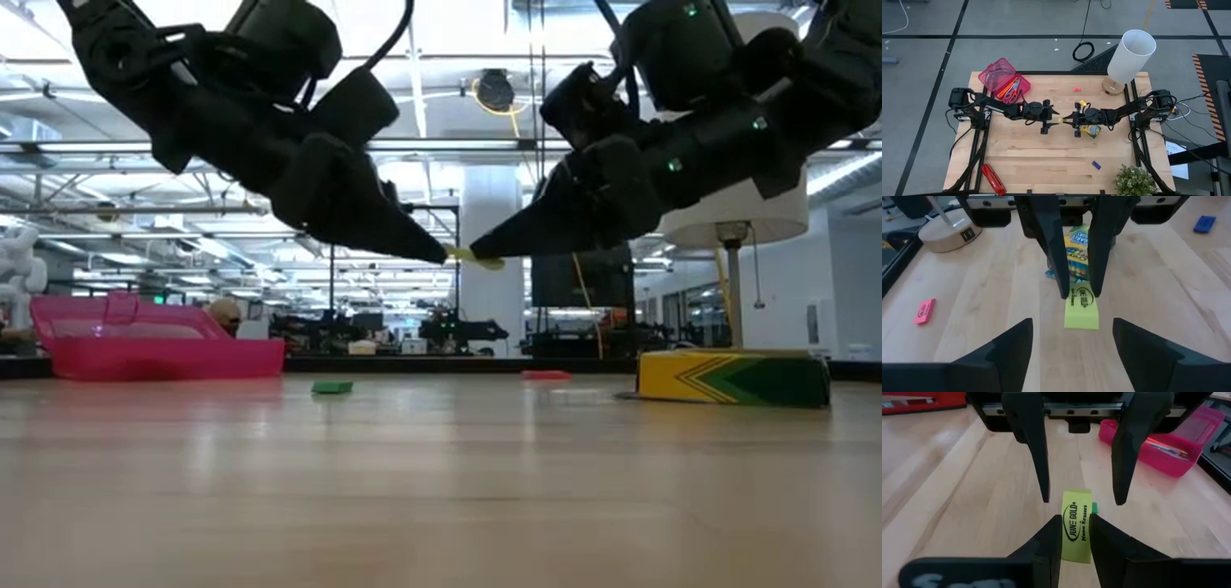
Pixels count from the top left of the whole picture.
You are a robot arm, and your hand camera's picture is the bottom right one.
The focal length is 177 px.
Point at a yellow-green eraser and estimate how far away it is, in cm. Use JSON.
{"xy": [1076, 525], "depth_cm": 10.6}
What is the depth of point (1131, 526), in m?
0.245
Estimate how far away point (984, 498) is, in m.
0.238
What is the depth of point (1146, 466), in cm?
37.5
